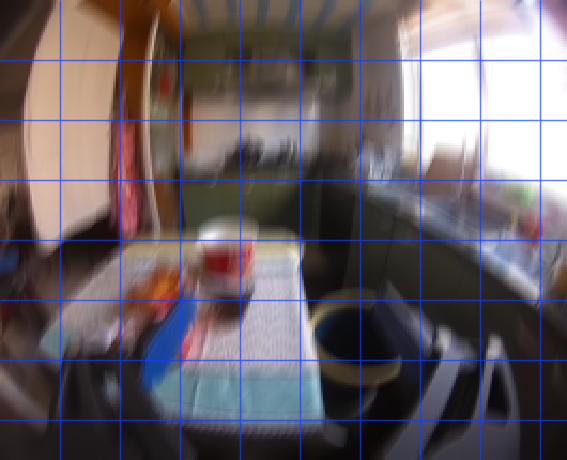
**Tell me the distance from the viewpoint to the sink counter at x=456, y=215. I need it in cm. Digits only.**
82.3

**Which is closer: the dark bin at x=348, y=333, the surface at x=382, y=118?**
dark bin at x=348, y=333

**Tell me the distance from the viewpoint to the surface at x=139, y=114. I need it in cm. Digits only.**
111.1

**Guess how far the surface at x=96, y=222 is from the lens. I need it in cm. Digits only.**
132.8

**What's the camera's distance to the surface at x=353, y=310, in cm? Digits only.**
48.9

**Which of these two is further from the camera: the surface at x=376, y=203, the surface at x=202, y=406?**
surface at x=376, y=203

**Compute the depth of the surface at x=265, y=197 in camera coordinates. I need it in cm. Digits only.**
205.9

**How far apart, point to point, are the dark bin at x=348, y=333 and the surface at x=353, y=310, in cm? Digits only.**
7.0

